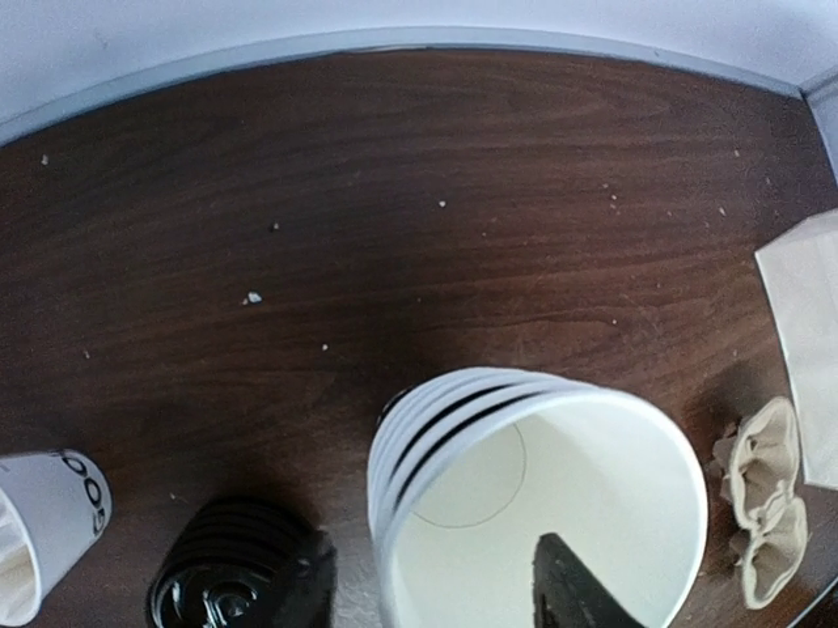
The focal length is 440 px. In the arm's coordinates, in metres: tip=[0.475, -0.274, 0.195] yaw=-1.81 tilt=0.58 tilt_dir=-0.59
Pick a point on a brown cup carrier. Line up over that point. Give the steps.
Brown cup carrier: at (757, 458)
Where the gripper would land: (371, 444)
Error right in the picture ≈ 0.367 m
Error up in the picture ≈ -0.044 m
Picture right, in the arm's axes = (cos(yaw), sin(yaw)) = (cos(-1.81), sin(-1.81)) = (-0.237, -0.972)
Picture up, in the arm's axes = (-sin(yaw), cos(yaw)) = (0.972, -0.237)
Move = error right × picture right + error up × picture up = 0.367 × (-0.237, -0.972) + (-0.044) × (0.972, -0.237) = (-0.130, -0.346) m
Goal = tip + move = (0.475, -0.274) + (-0.130, -0.346) = (0.345, -0.620) m
Distance to move = √((-0.130)² + (-0.346)²) = 0.370 m
Lined up already (within 0.02 m)? 0.370 ≥ 0.02, so no
